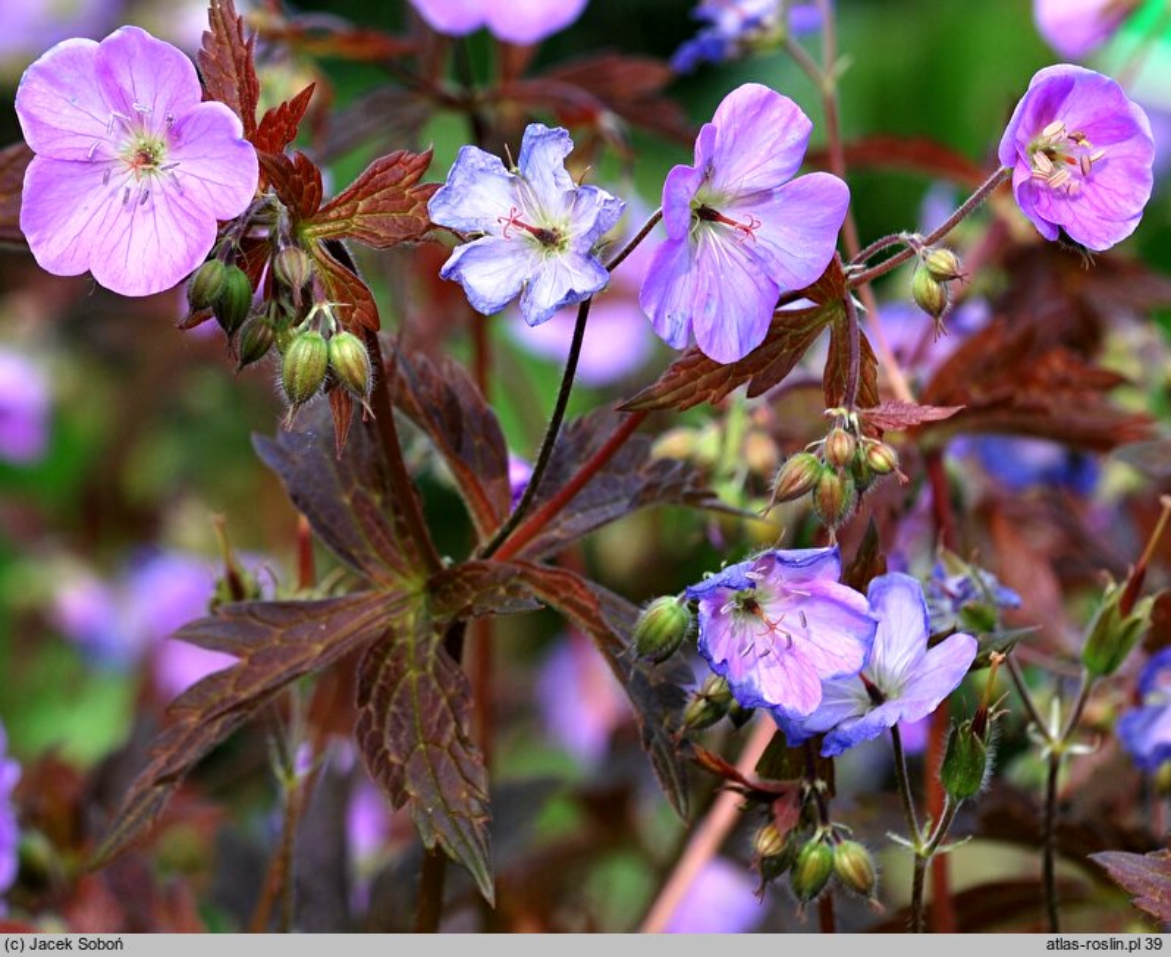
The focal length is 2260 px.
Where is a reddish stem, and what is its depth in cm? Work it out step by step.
Pixel: (570, 489)
Opposite edges: (499, 559), (644, 413)
Size in the image = sqrt((644 - 499)^2 + (559 - 413)^2) = 206 px
True size ≈ 2.6 cm
Depth = focal length * true size / size in the image = 2260 * 2.6 / 206 = 28.5 cm
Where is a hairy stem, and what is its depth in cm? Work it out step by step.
Pixel: (549, 435)
Opposite edges: (490, 555), (590, 300)
Size in the image = sqrt((590 - 490)^2 + (555 - 300)^2) = 274 px
True size ≈ 3.3 cm
Depth = focal length * true size / size in the image = 2260 * 3.3 / 274 = 27.2 cm
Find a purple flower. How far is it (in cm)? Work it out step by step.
Pixel: (740, 228)
Opposite edges: (699, 345), (787, 99)
Size in the image = sqrt((787 - 699)^2 + (345 - 99)^2) = 261 px
True size ≈ 3.0 cm
Depth = focal length * true size / size in the image = 2260 * 3.0 / 261 = 26.0 cm
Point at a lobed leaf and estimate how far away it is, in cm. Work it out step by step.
Pixel: (244, 684)
Opposite edges: (94, 860), (388, 590)
Size in the image = sqrt((388 - 94)^2 + (860 - 590)^2) = 399 px
True size ≈ 4.9 cm
Depth = focal length * true size / size in the image = 2260 * 4.9 / 399 = 27.8 cm
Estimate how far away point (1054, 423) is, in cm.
34.3
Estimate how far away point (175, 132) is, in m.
0.254
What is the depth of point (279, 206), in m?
0.256
